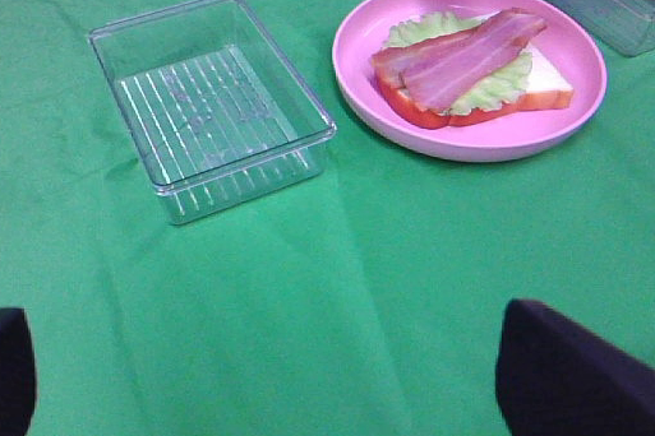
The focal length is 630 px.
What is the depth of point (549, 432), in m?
0.104
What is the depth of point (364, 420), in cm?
35.1
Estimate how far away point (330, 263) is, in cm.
41.9
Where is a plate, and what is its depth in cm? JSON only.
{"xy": [520, 134], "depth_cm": 47.9}
